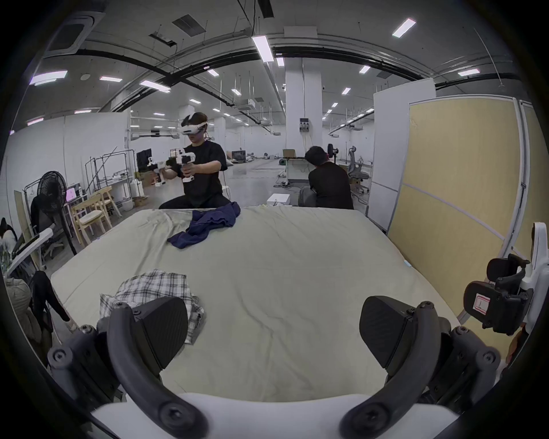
### For this image, determine the depth of the spot at pixel (379, 206). I need it in millimetres.
approximately 1801 millimetres

### Compared to the spot at pixel (246, 348), how much farther from the lens is the spot at pixel (317, 241)? I need it in millimetres.
approximately 461 millimetres

### distance camera the spot at pixel (396, 153)
I need it in millimetres.
approximately 1361 millimetres

### How far into the scene is the spot at pixel (369, 242), counting from the camera? I need it in millimetres.
approximately 744 millimetres

